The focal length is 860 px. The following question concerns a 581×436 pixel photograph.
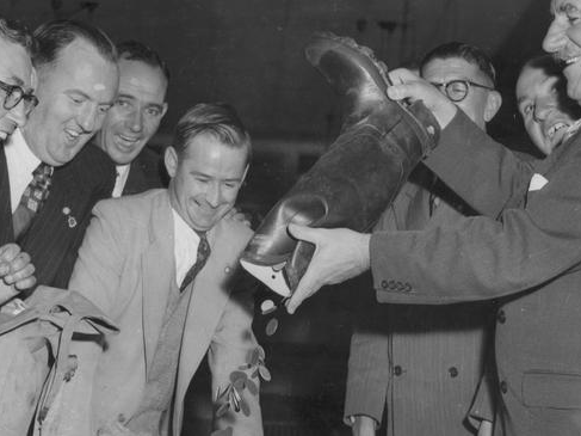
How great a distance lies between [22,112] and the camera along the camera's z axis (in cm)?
229

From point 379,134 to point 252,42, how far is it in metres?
5.11

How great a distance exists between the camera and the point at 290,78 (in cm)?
728

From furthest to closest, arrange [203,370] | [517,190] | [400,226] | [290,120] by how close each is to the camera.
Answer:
[290,120]
[203,370]
[400,226]
[517,190]

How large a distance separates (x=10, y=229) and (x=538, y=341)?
1513mm

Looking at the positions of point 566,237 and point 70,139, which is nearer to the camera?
point 566,237

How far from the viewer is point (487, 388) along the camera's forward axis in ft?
7.61

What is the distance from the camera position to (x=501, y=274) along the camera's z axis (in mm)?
1753

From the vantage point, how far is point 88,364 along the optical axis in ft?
7.69

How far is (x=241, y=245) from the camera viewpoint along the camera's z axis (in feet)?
9.05

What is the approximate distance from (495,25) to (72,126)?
14.8ft

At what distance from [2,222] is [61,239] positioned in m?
0.21

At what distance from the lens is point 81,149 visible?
2.95 m

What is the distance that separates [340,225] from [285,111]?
19.5 ft

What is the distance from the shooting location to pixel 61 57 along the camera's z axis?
9.03 ft

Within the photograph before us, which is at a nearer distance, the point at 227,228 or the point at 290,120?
the point at 227,228

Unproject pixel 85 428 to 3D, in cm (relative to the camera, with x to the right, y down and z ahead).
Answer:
(-54, 55, 223)

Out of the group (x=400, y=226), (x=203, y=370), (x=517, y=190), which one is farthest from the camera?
(x=203, y=370)

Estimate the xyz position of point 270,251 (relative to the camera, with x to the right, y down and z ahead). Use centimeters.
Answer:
(-4, 7, 174)

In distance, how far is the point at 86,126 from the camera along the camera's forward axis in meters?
2.76

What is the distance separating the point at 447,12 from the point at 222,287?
432 centimetres

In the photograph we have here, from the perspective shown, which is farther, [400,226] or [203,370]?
[203,370]

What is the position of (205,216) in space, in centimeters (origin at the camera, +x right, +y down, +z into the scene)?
(-27, 0, 272)
